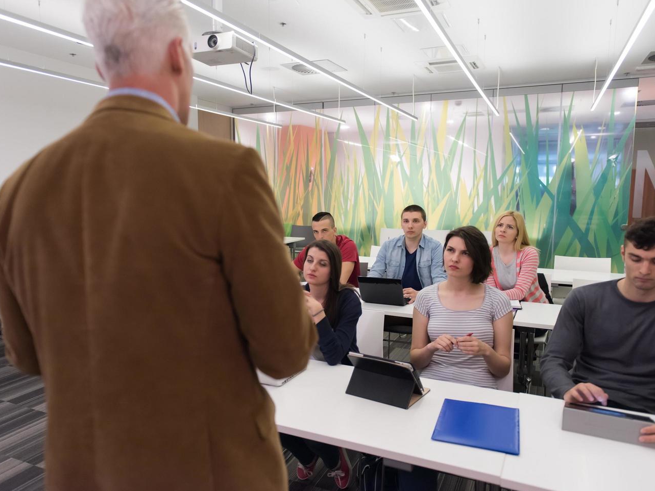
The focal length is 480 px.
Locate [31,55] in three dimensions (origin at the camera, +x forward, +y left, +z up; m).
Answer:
(6.07, 3.77, 2.42)

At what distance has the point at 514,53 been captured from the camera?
5.80 metres

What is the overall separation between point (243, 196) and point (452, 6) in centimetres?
456

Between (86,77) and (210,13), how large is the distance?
4.91 meters

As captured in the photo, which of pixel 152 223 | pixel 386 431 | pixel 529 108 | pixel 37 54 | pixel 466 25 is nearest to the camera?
pixel 152 223

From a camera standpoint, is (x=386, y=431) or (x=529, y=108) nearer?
(x=386, y=431)

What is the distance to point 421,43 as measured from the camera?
5.47 m

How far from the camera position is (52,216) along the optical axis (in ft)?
2.35

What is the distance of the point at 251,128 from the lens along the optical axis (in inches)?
376

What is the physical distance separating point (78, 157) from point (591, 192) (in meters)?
7.63

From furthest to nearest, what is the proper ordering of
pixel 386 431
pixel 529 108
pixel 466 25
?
pixel 529 108
pixel 466 25
pixel 386 431

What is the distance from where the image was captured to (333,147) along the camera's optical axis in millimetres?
8844

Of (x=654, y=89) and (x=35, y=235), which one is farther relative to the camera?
(x=654, y=89)

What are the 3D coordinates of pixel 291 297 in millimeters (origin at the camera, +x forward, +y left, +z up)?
(724, 54, -79)

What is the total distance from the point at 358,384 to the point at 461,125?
22.0 ft

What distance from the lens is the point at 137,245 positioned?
2.22 ft

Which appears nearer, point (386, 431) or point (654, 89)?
point (386, 431)

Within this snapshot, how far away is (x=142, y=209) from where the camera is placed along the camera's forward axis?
67 cm

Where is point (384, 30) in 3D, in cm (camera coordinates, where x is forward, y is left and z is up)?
(511, -60, 227)

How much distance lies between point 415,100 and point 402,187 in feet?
4.74

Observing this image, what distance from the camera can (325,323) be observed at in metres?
2.16

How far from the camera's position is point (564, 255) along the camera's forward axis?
7.33m

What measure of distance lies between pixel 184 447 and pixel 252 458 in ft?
0.37
